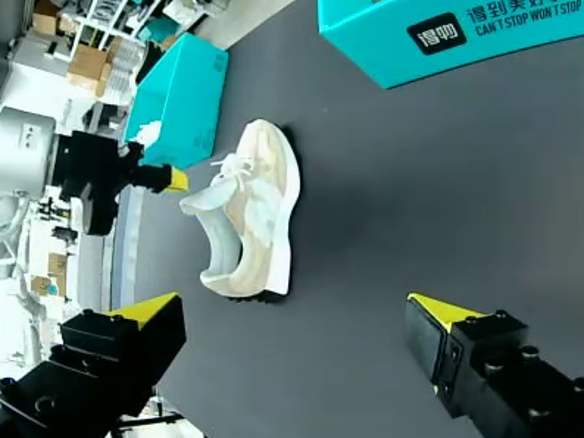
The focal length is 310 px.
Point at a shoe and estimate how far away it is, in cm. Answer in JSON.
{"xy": [243, 210], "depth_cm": 41.8}
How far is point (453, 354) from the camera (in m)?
0.063
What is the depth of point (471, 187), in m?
0.295
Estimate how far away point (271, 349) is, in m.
0.444
